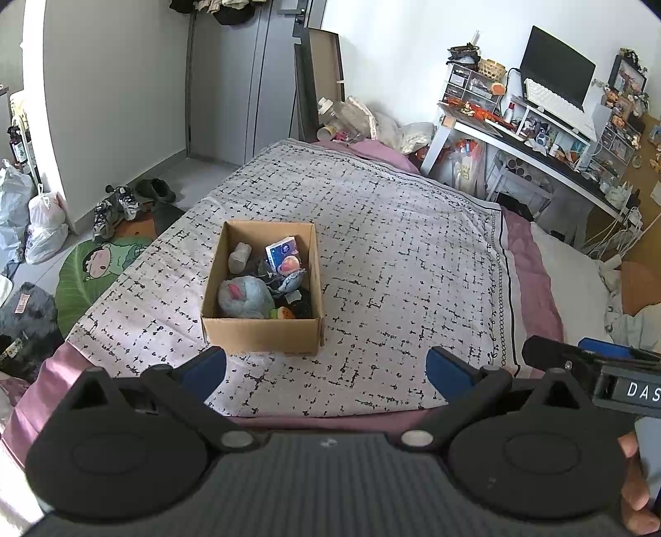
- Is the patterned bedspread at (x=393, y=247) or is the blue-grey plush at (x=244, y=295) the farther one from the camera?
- The patterned bedspread is further.
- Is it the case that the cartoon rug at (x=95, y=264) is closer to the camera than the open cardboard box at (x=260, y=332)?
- Nope.
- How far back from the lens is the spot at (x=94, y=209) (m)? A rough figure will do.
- Maybe 1.09m.
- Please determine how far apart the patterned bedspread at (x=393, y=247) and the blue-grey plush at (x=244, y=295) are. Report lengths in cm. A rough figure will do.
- ~34cm
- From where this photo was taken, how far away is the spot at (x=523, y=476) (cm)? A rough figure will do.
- It's roughly 4cm from the lens.
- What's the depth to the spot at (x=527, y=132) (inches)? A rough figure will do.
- Depth: 36in.
